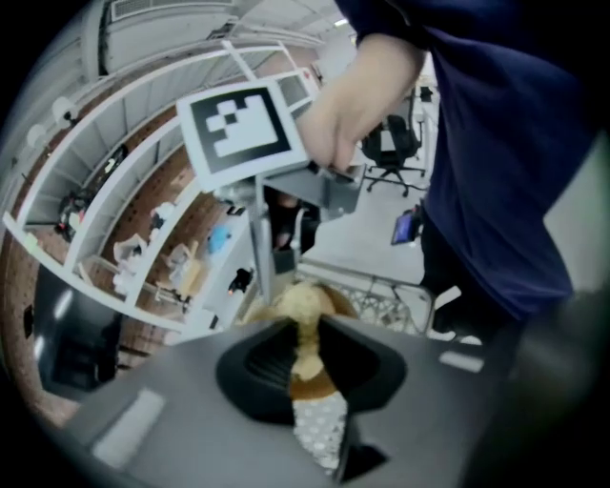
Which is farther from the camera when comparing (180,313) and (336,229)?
(336,229)

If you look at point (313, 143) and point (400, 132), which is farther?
point (400, 132)

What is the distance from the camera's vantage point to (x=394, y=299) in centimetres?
31.3

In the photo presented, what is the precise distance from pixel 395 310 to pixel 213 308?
1.669m

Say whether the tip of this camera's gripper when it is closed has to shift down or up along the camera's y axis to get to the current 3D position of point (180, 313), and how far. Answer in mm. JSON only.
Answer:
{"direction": "down", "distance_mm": 447}

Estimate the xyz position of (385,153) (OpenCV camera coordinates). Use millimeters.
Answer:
(624, -703, 941)

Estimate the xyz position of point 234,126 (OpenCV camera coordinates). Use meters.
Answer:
(-0.050, -0.081, 0.077)

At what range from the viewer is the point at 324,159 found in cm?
11.9

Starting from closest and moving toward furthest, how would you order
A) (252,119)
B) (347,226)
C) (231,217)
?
(252,119) < (231,217) < (347,226)

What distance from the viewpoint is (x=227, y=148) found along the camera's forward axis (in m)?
0.080

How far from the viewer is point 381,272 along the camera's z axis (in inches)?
37.42

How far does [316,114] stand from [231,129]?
7.8 cm

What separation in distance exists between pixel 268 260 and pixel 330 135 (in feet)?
0.414

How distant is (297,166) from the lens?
99mm

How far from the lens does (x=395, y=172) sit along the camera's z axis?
1106 millimetres

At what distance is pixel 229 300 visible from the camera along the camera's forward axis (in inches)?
50.93

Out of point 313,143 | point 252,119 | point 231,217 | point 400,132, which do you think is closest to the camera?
point 252,119

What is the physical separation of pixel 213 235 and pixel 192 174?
0.449 m

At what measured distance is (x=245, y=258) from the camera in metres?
1.427

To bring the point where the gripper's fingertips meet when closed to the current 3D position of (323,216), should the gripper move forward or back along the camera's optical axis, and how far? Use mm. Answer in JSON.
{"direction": "forward", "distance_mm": 31}

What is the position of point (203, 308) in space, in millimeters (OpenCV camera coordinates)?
(-1061, 677, 1222)

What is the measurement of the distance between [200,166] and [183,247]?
1085 mm

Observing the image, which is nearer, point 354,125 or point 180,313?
point 354,125

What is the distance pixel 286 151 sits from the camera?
0.093 meters

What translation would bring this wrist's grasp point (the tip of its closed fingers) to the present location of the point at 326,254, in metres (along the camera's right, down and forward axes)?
(0.162, 0.040, 1.089)

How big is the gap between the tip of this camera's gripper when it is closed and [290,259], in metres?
0.048

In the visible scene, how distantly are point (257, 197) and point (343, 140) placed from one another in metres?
0.102
